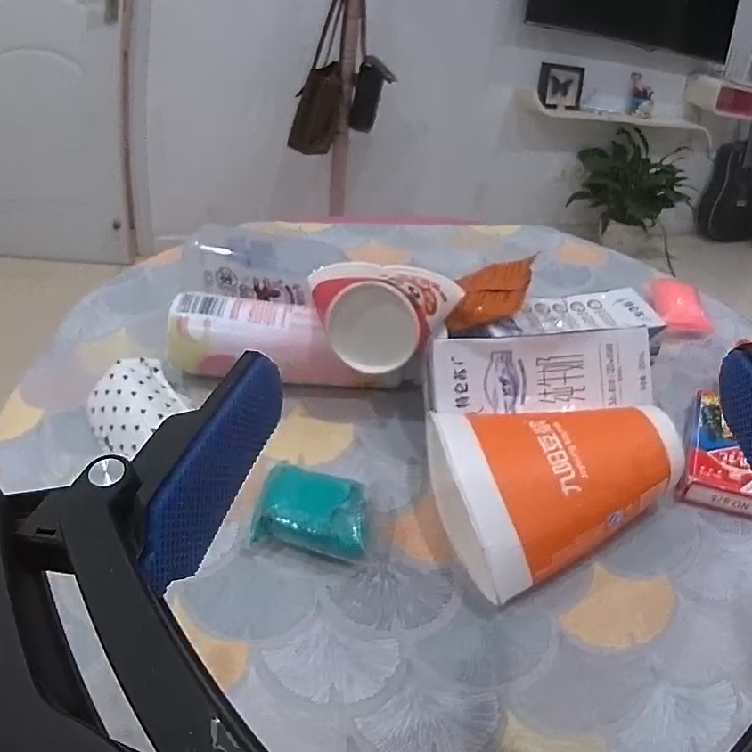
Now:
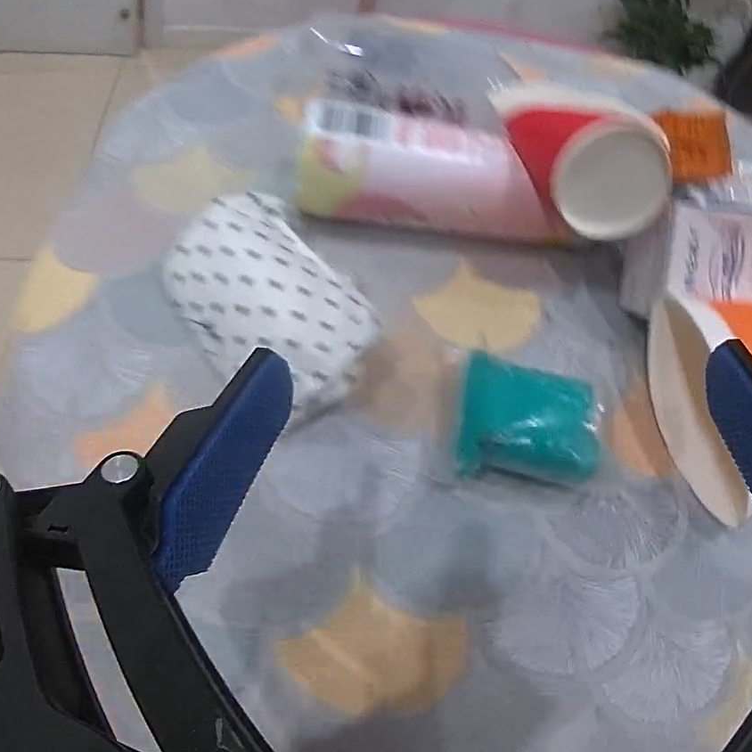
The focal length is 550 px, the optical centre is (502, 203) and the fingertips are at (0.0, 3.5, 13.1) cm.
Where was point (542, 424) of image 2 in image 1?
[309, 510]
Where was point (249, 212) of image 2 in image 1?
[137, 368]
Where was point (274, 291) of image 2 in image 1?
[144, 417]
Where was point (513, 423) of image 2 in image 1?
[288, 509]
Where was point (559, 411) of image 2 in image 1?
[327, 501]
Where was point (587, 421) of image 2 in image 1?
[346, 510]
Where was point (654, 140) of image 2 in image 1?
[395, 294]
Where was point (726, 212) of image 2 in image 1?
[503, 341]
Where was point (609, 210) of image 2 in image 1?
[379, 354]
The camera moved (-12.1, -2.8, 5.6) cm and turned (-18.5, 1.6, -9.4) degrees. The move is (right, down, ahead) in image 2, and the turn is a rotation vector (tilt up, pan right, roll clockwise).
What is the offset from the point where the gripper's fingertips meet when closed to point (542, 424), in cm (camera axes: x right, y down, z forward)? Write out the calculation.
Match in image 1: (309, 510)
Lens distortion: too large to triangulate
Estimated depth ≈ 17.8 cm
Right of the camera ≈ 1.4 cm
Down from the camera ≈ 7.6 cm
Offset = (right, down, depth) − fingertips = (1.4, 7.6, 17.8) − (0.0, 3.5, 13.1) = (1.4, 4.1, 4.7) cm
Would the fingertips close on that exact spot? no
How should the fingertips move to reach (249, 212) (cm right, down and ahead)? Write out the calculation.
Match in image 1: (137, 368)
Lens distortion: too large to triangulate
Estimated depth ≈ 20.5 cm
Right of the camera ≈ -10.2 cm
Down from the camera ≈ 0.4 cm
Offset = (right, down, depth) − fingertips = (-10.2, 0.4, 20.5) − (0.0, 3.5, 13.1) = (-10.2, -3.1, 7.4) cm
Would the fingertips close on that exact spot? no
